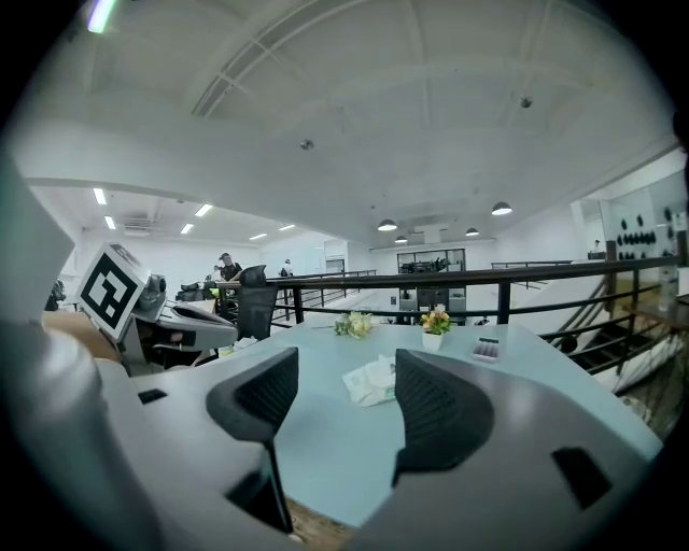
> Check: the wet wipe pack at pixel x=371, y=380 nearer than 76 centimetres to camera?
yes
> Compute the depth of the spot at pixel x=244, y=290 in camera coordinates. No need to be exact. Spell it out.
one hundred twenty-nine centimetres
